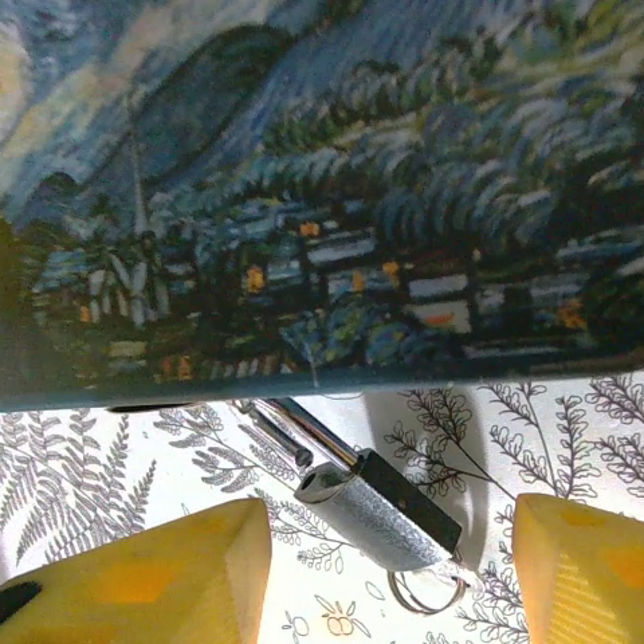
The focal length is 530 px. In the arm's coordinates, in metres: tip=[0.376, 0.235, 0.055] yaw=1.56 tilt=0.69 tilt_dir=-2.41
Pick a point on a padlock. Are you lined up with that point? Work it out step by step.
Padlock: at (374, 515)
Where the gripper would land, going straight down: (471, 471)
Error right in the image ≈ -0.013 m
Error up in the image ≈ -0.005 m
Image right, in the arm's axes = (cos(yaw), sin(yaw)) = (cos(1.56), sin(1.56)) = (0.011, 1.000)
Image up, in the arm's axes = (-sin(yaw), cos(yaw)) = (-1.000, 0.011)
Move = error right · image right + error up · image up = -0.013 · (0.011, 1.000) + (-0.005) · (-1.000, 0.011) = (0.005, -0.013) m
Target = tip + move = (0.376, 0.235) + (0.005, -0.013) = (0.381, 0.222) m
Length of the move = √(0.005² + (-0.013)²) = 0.014 m
Lined up (within 0.02 m)? 0.014 < 0.02, so yes
